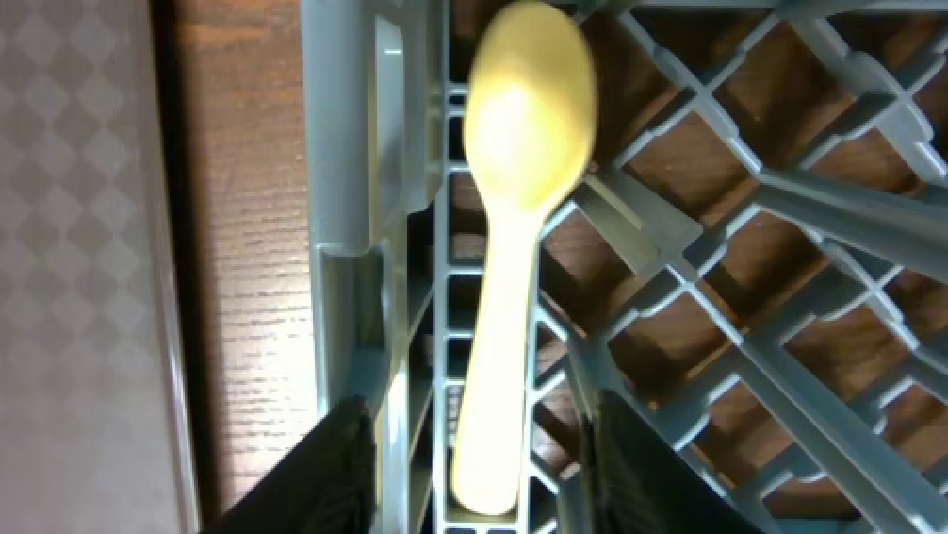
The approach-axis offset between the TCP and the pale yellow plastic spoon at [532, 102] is 0.07 m.
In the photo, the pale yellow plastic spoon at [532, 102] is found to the right of the gripper.
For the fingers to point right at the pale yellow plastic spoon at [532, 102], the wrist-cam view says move up.
